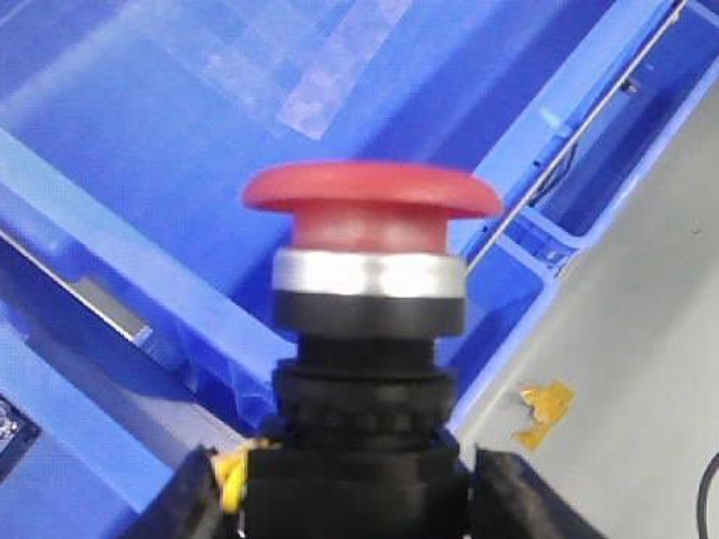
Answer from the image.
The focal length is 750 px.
est. length of the red-capped button near x=350, y=206 ... 0.037 m.
object width the red-capped button near x=350, y=206 ... 0.013 m.
